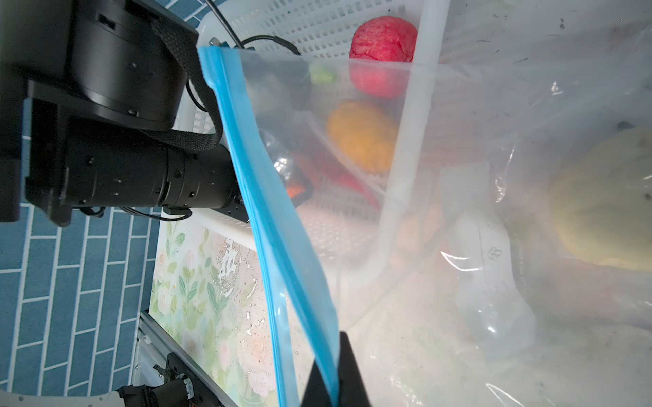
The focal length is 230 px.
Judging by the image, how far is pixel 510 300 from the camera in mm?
200

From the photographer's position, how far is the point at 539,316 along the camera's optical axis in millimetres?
188

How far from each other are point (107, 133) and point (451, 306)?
0.953ft

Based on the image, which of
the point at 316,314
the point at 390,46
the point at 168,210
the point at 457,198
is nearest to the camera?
the point at 316,314

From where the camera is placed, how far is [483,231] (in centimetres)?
21.4

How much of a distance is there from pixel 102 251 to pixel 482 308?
31.04 inches

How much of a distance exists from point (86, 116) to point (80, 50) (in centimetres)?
3.0

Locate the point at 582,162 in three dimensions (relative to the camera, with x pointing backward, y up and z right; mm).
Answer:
(-181, 37, 198)

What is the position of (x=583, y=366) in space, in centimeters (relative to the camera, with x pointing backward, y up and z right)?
(-17.3, -10.9, 19.1)

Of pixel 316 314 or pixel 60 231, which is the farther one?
pixel 60 231

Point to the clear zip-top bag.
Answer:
(458, 176)

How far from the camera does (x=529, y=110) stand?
0.20 metres

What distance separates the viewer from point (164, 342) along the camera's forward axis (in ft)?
1.81

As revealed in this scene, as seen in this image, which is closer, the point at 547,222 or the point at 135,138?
the point at 135,138

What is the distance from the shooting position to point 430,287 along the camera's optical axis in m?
0.24

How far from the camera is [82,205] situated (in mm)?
134

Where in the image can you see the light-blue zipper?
(275, 211)

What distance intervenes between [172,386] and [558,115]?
67.6 centimetres

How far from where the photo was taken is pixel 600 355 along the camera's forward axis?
0.17 metres
